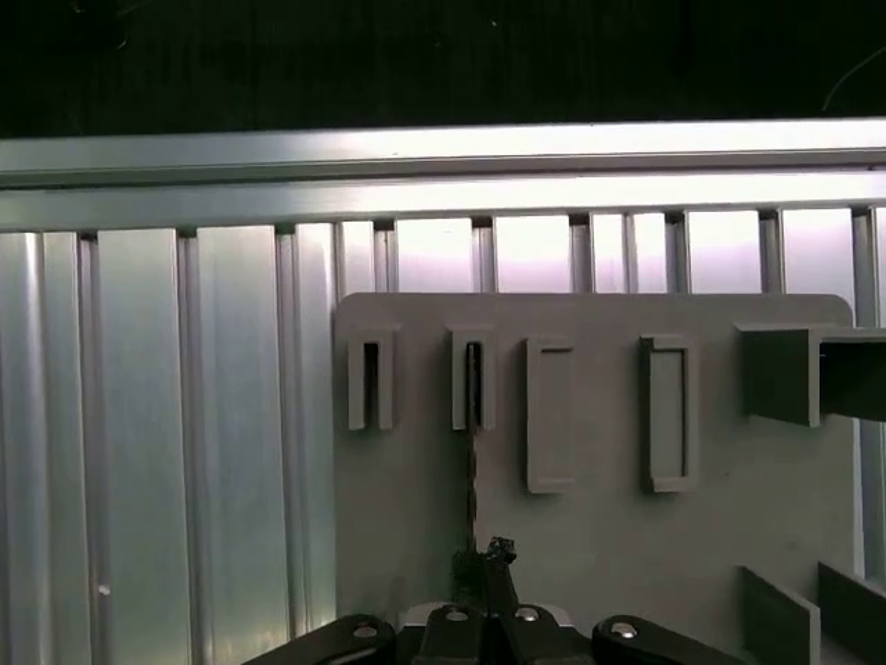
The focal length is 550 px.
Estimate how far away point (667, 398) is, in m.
0.206
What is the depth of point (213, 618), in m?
0.218
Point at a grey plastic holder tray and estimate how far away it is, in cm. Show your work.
Pixel: (662, 442)
Edge pixels: (336, 478), (851, 480)
Size in the image = sqrt((851 - 336)^2 + (480 - 478)^2) = 515 px
Physical size: about 20.5 cm
Distance = focal length * physical size / size in the image = 550 * 20.5 / 515 = 21.9 cm
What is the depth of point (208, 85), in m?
1.022
